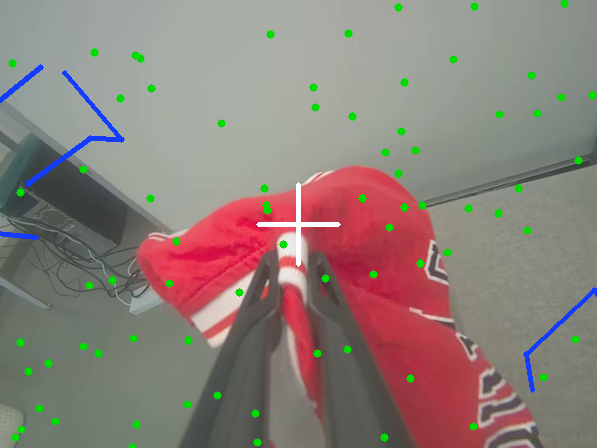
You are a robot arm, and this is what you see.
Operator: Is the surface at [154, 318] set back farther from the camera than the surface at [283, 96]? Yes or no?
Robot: yes
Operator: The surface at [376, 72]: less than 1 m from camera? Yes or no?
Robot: yes
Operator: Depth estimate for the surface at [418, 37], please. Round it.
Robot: Estimated at 0.41 m.
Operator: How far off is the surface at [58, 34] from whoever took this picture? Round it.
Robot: Somewhere near 0.42 m.
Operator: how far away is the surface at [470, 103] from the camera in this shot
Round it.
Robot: 0.49 m or so.
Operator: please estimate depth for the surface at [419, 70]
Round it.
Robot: It's about 0.45 m away.
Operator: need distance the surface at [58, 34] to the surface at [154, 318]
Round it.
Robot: Estimated: 0.82 m.
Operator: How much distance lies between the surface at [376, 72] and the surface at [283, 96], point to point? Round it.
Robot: About 0.15 m, straight-line.
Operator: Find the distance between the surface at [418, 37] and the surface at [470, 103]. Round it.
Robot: Best guess: 0.15 m.
